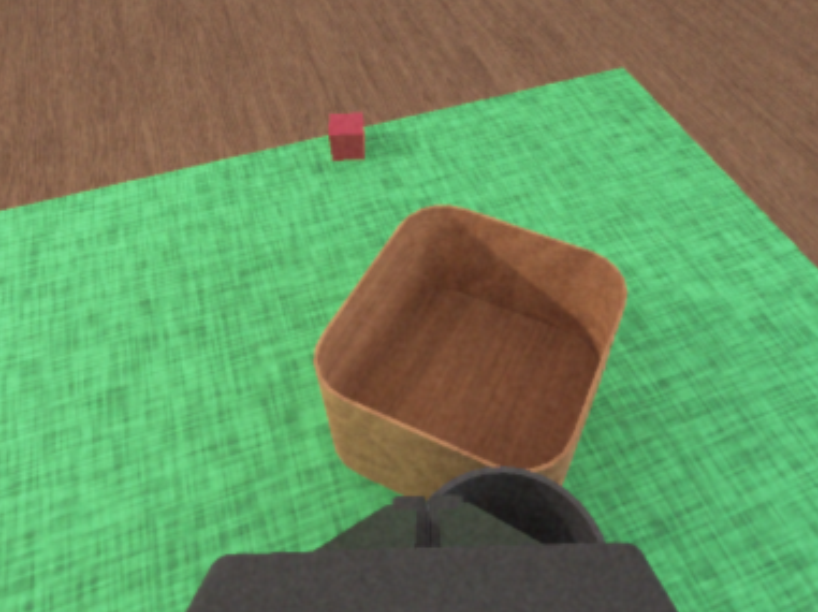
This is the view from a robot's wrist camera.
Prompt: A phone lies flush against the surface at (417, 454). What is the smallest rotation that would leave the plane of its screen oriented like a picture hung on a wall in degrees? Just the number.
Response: 0

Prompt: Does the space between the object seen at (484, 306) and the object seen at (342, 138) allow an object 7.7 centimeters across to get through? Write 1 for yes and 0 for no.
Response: 1

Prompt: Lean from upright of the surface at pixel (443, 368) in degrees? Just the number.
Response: 90

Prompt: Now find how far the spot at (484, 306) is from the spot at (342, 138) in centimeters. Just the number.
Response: 19.8

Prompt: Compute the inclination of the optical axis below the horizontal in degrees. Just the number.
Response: 53

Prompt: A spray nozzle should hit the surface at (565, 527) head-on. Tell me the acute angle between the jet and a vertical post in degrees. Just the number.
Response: 90

